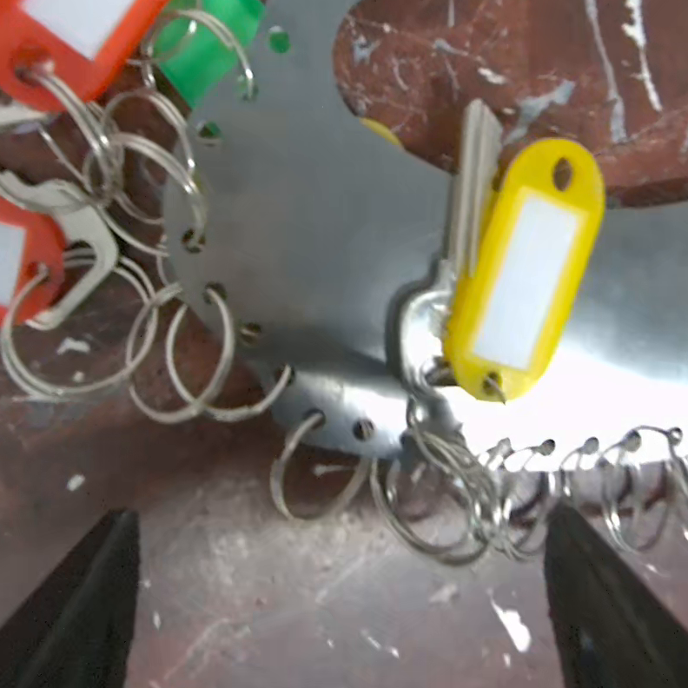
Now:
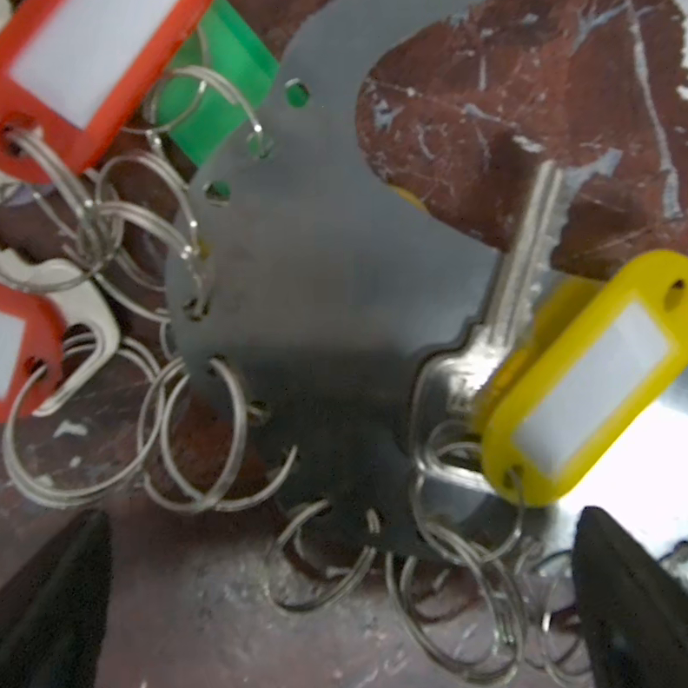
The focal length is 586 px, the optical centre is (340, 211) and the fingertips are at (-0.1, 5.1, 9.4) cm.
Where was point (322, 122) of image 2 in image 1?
[301, 67]
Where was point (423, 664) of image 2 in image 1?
[404, 550]
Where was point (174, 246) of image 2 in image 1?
[173, 174]
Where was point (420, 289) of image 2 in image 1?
[393, 214]
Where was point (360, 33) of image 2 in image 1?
out of view
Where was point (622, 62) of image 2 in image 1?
[575, 2]
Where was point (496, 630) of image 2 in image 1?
[470, 517]
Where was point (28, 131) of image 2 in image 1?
[40, 65]
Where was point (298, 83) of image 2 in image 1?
[280, 31]
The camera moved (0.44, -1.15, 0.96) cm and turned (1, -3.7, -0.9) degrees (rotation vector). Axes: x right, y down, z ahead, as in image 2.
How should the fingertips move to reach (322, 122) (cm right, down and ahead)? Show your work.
Same point in image 1: (301, 67)
Lens distortion: small, but non-square pixels can throw off triangulation
Estimated depth ≈ 9.7 cm
Right of the camera = (x − centre x) × depth / focal length = (322 − 340) × 9.7 / 586 = -0.3 cm
Down from the camera = (y − centre y) × depth / focal length = (122 − 211) × 9.7 / 586 = -1.5 cm
Offset = (right, down, depth) − fingertips = (-0.3, -1.5, 9.7) − (-0.1, 5.1, 9.4) = (-0.2, -6.6, 0.3) cm
Between the fingers? no
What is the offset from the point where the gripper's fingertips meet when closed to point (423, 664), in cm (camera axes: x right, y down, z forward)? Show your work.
Same point in image 1: (404, 550)
Lens distortion: small
With the camera's turn undone = (404, 550) rotated by (-1, 3.7, 0.9) degrees = (438, 568)
Disparity in y = 568 − 664 = -96 px
Pixels from centre = 568 − 211 = 357 px
Depth = (focal length × move down − pixels from centre × move ahead) / disparity = (586 × (-1.15) − 357 × 0.96) / (-96) = (-673.9 − 342.72) / (-96) = -1016.62 / (-96) = 10.6 cm
Right of the camera ≈ 1.5 cm
Down from the camera ≈ 7.7 cm
Offset = (right, down, depth) − fingertips = (1.5, 7.7, 10.6) − (-0.1, 5.1, 9.4) = (1.6, 2.6, 1.2) cm
Between the fingers? no
